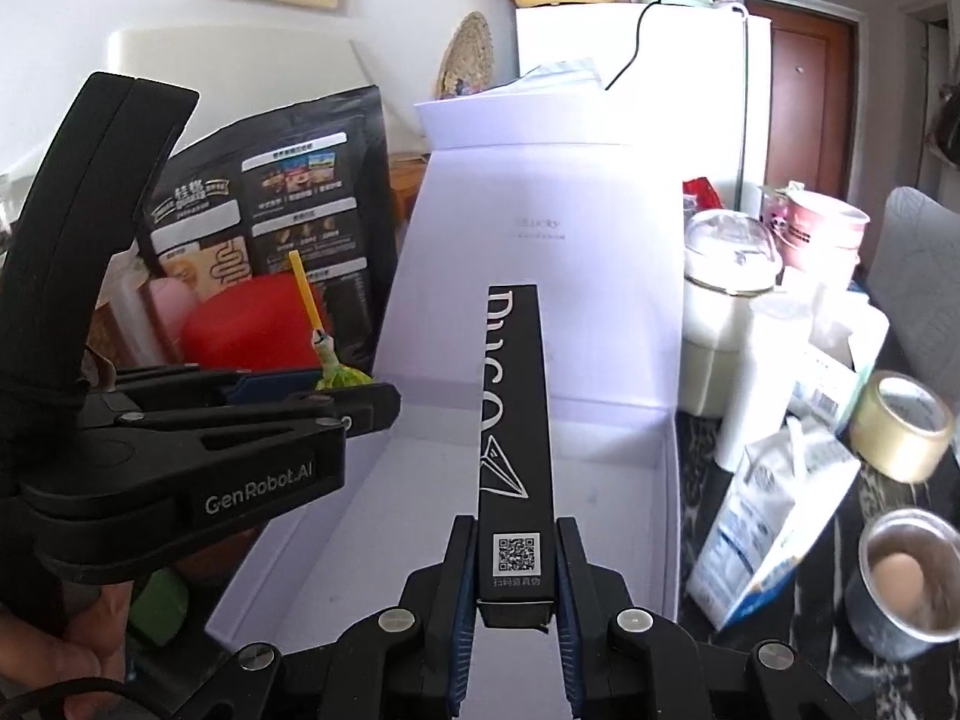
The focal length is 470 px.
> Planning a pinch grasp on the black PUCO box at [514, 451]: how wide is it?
1.8 centimetres
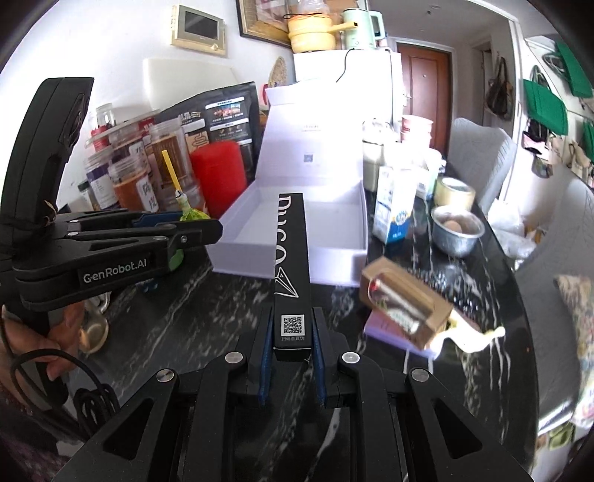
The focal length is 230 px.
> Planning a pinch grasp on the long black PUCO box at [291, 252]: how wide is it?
1.8 centimetres
